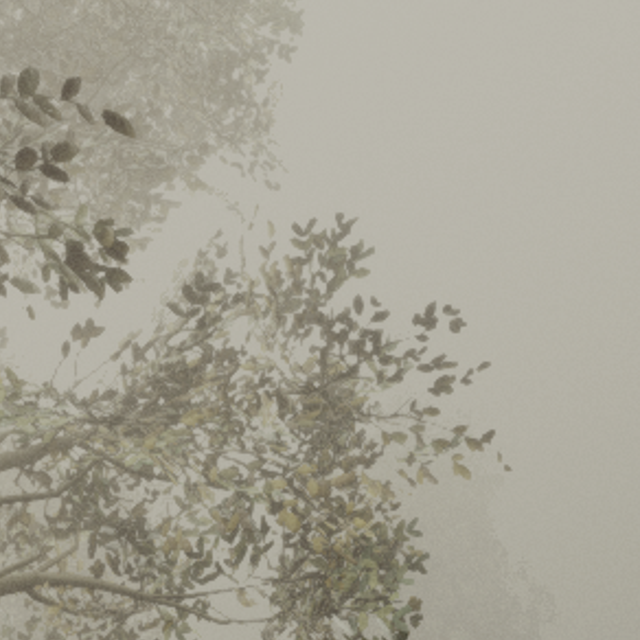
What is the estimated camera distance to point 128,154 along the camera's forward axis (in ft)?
31.4

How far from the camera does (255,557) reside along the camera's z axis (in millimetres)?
6556

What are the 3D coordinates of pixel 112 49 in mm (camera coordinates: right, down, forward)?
(-2484, -3150, 8553)

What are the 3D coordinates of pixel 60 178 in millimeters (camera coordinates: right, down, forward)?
(-1465, -766, 3960)

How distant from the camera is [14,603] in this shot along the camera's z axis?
22.7m

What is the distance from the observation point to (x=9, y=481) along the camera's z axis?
933 inches

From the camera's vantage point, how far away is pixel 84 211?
4353mm

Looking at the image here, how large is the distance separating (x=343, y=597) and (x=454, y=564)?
104 feet

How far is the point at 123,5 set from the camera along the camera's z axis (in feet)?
25.9

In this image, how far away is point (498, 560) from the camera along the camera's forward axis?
34977 millimetres

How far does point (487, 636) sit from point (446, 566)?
433cm

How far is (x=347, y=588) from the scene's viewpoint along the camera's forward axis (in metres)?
6.78
